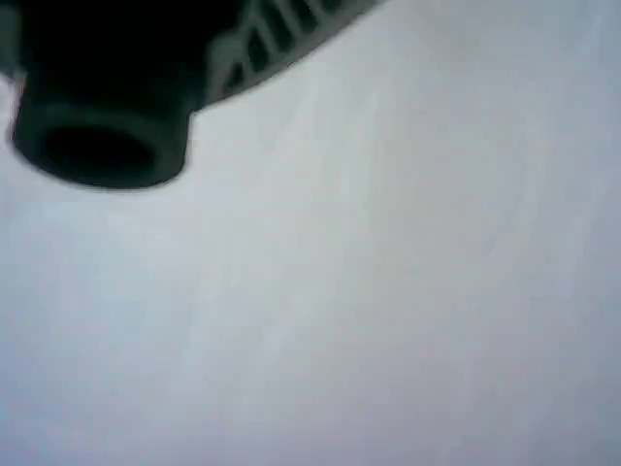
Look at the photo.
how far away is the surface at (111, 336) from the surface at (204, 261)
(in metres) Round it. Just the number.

0.08

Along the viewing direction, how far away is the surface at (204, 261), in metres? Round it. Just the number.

0.27

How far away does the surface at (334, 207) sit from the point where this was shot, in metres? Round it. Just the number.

0.26

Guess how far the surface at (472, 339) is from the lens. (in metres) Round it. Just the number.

0.27

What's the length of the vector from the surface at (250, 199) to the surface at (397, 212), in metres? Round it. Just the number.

0.09

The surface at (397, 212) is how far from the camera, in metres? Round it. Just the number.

0.26

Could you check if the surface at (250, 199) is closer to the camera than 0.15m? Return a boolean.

False

